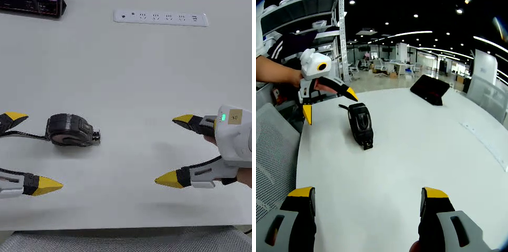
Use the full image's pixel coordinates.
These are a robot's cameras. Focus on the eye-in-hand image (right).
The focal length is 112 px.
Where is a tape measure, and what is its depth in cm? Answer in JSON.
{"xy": [360, 122], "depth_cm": 24.6}
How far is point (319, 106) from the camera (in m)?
0.474
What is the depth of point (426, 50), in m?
3.817
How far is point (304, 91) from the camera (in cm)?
23.6
